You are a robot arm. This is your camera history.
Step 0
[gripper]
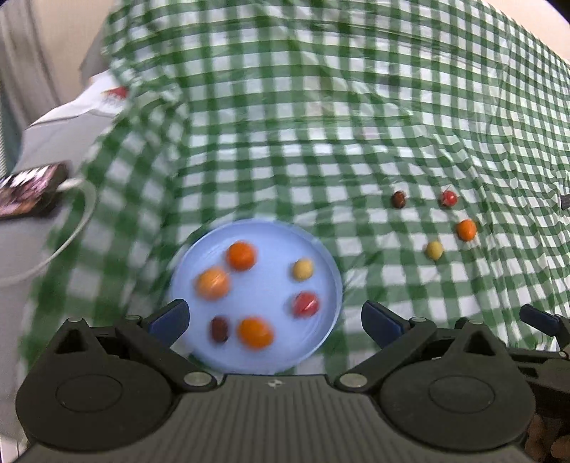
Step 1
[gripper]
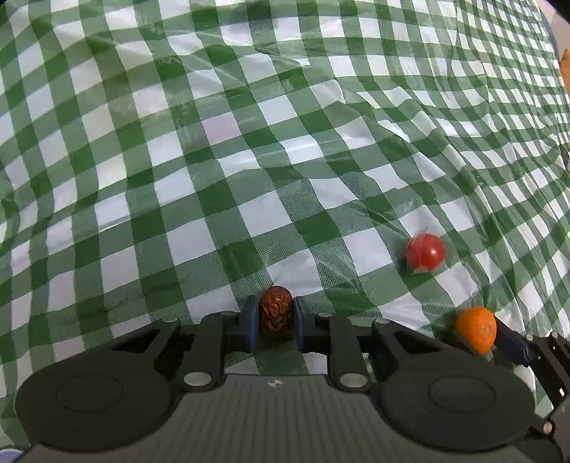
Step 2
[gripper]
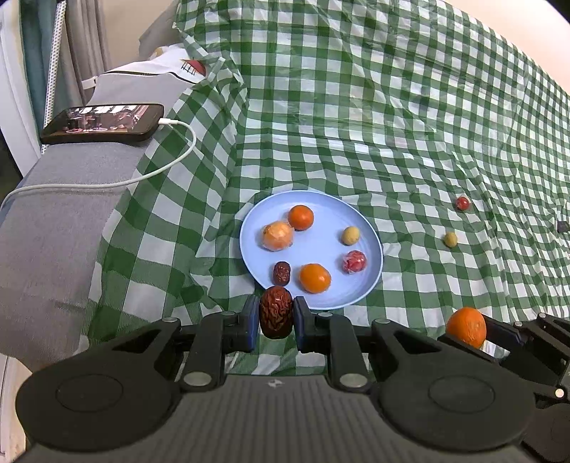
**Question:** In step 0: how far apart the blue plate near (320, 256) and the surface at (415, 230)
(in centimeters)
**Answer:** roughly 18.0 cm

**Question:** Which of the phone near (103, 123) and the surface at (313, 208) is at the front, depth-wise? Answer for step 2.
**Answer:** the phone near (103, 123)

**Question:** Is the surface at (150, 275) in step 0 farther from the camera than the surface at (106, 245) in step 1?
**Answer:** yes

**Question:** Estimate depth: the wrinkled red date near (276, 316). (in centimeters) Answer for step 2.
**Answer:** roughly 13.0 cm

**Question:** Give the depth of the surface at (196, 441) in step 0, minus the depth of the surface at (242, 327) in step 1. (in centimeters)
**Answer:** -6.0 cm

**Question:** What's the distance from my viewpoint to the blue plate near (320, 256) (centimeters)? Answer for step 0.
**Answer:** roughly 33.4 cm

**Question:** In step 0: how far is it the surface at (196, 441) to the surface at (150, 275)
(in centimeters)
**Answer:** roughly 32.0 cm

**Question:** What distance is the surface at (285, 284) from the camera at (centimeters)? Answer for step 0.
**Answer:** roughly 32.8 cm

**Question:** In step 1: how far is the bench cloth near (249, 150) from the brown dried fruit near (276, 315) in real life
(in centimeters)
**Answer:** roughly 16.2 cm

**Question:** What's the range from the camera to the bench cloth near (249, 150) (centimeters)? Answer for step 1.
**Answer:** roughly 23.7 cm

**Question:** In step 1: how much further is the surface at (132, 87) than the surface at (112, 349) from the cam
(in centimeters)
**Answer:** roughly 14.4 cm

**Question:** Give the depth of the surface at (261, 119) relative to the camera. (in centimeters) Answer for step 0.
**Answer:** roughly 52.1 cm

